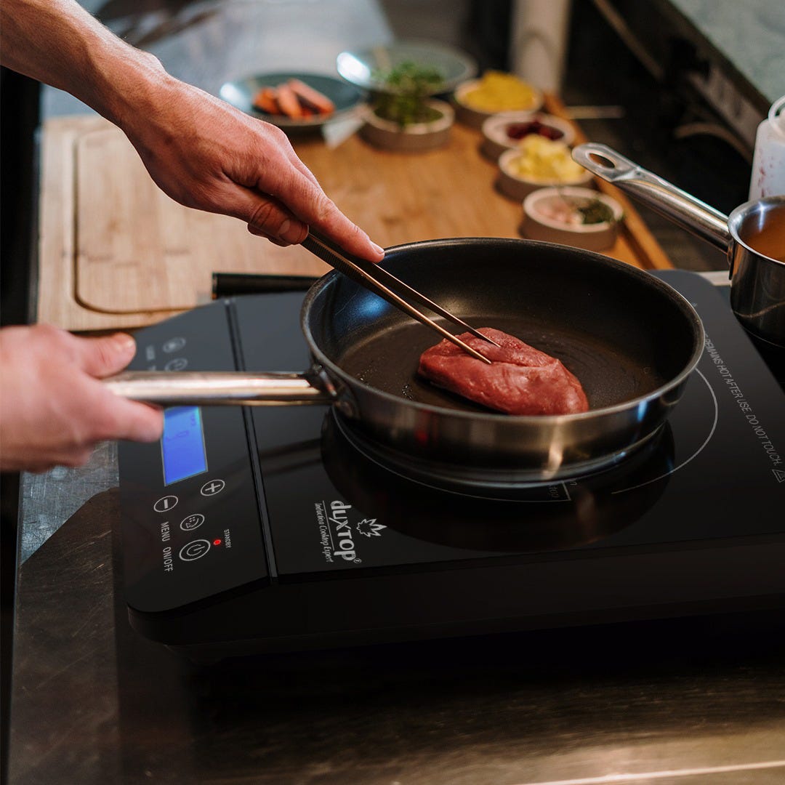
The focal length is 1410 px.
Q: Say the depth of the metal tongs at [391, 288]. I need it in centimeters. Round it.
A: 92 centimeters
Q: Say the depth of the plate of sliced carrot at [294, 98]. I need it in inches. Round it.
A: 59 inches
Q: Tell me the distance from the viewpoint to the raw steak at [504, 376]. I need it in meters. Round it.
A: 0.84 meters
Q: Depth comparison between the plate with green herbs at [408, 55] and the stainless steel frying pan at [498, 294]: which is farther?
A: The plate with green herbs
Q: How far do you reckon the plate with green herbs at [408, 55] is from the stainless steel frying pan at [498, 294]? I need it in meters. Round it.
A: 0.79 meters
